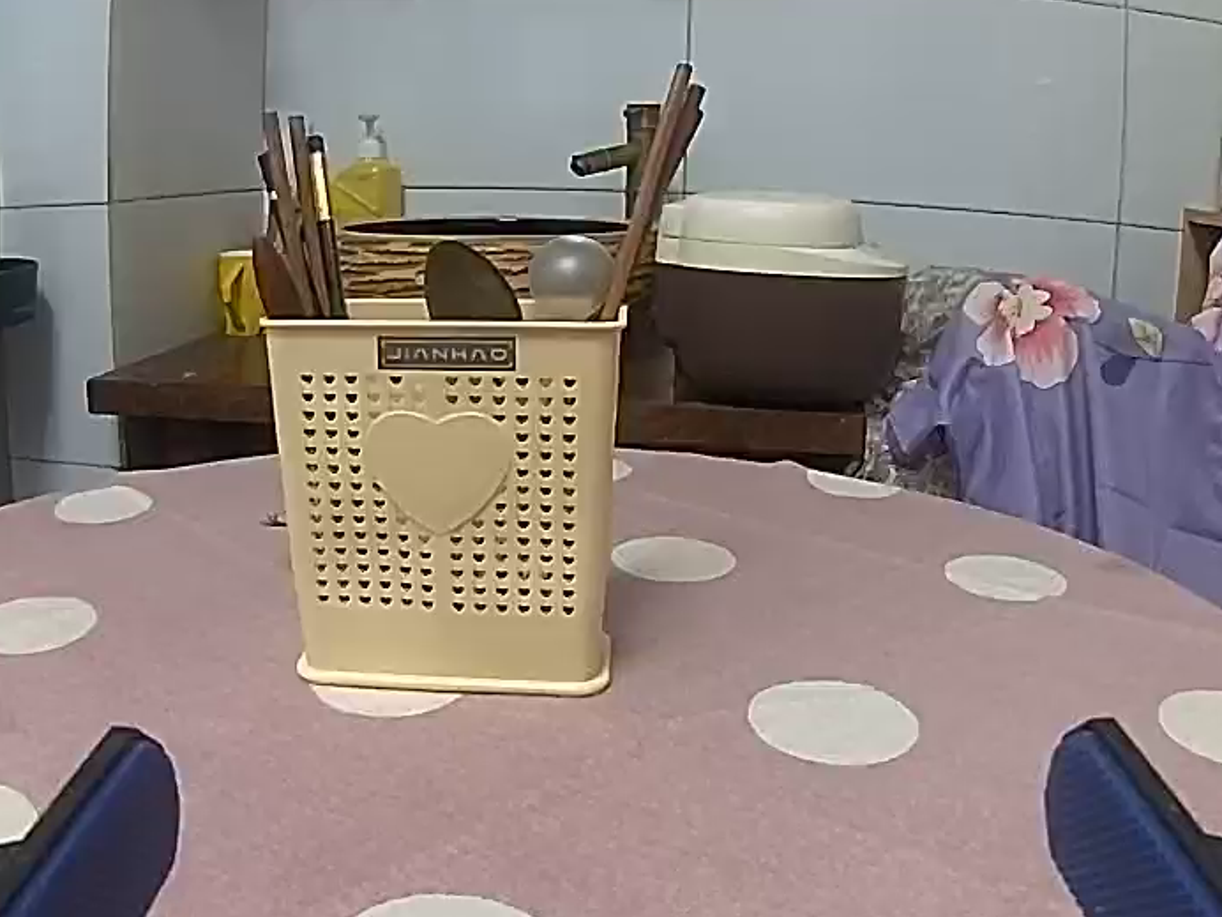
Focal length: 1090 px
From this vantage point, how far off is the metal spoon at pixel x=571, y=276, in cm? Approximately 45.4 cm
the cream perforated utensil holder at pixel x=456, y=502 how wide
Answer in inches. Approximately 5.1 in
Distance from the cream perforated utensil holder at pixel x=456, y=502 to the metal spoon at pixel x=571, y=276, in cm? Approximately 10.8 cm
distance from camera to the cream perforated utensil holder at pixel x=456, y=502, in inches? Approximately 16.5 in
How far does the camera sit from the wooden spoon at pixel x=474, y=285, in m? Approximately 0.439 m
